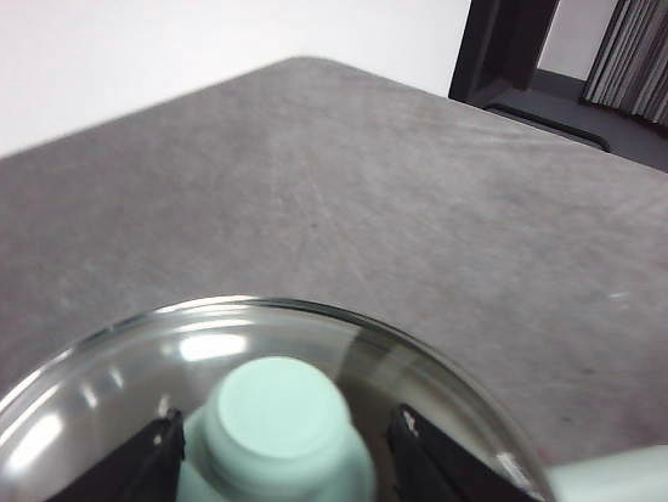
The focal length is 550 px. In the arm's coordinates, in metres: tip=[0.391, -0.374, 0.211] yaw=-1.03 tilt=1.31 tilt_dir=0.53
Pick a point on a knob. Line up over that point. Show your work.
Knob: pixel (276, 426)
Going straight down, the gripper lands at: (292, 424)
Error right in the image ≈ -0.004 m
Error up in the image ≈ -0.008 m
Image right, in the arm's axes = (cos(yaw), sin(yaw)) = (cos(-1.03), sin(-1.03)) = (0.515, -0.857)
Image up, in the arm's axes = (-sin(yaw), cos(yaw)) = (0.857, 0.515)
Move = error right × image right + error up × image up = -0.004 × (0.515, -0.857) + (-0.008) × (0.857, 0.515) = (-0.009, -0.001) m
Target = tip + move = (0.391, -0.374) + (-0.009, -0.001) = (0.382, -0.375) m
Length of the move = √((-0.009)² + (-0.001)²) = 0.009 m
Lined up before moving (within 0.02 m)? 0.009 < 0.02, so yes
